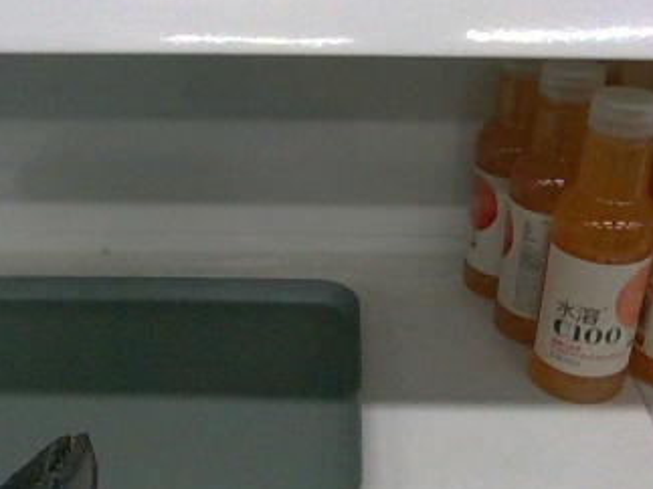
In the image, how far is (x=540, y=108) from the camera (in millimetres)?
525

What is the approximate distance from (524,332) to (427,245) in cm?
14.6

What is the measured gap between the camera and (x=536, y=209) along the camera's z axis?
0.531 meters

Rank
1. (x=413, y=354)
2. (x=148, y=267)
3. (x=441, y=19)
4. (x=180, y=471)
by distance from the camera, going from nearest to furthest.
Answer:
(x=441, y=19) < (x=180, y=471) < (x=413, y=354) < (x=148, y=267)

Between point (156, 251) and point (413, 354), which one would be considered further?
point (156, 251)

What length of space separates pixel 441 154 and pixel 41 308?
336 millimetres

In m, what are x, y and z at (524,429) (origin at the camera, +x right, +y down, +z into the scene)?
(0.122, 0.114, 0.494)

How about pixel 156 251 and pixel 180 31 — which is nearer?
pixel 180 31

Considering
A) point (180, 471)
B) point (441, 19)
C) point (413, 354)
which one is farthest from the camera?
point (413, 354)

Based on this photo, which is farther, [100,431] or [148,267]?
[148,267]

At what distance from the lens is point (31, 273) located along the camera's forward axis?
0.677 m

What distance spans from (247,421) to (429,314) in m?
0.179

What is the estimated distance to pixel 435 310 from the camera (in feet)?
2.021

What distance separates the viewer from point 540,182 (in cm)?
52.9

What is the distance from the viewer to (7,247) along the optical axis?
705mm

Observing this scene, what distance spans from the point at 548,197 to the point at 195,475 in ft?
0.921

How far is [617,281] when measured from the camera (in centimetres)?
47.6

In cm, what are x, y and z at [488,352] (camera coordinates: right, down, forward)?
(11.4, 7.6, 56.8)

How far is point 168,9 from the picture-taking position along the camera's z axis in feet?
0.855

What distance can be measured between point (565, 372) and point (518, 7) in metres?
0.310

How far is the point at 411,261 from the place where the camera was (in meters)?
0.678

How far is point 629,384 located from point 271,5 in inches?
15.38

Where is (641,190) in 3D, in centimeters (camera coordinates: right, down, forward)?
(18.4, -3.1, 47.1)
